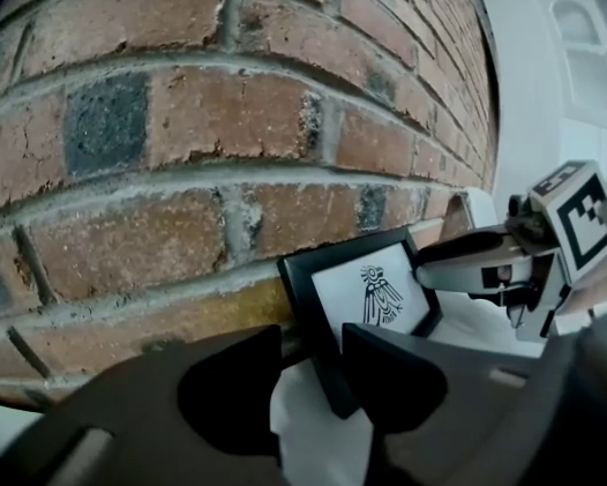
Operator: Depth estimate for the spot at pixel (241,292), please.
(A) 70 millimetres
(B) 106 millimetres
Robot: (B)
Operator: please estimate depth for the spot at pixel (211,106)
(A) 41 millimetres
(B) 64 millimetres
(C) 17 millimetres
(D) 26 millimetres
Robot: (B)
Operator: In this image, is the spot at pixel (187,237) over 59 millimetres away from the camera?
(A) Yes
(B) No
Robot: (A)
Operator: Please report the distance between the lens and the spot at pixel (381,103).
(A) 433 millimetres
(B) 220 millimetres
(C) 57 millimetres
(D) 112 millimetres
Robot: (D)
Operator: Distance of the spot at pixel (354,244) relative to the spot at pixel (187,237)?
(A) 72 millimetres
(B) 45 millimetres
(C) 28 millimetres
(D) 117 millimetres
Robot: (D)
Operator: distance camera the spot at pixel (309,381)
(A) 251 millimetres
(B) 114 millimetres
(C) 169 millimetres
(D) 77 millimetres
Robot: (B)
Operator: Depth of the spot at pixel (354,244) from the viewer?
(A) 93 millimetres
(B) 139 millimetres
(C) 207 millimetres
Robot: (B)
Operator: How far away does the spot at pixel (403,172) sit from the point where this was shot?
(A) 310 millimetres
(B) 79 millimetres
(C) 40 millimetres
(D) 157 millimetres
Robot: (D)
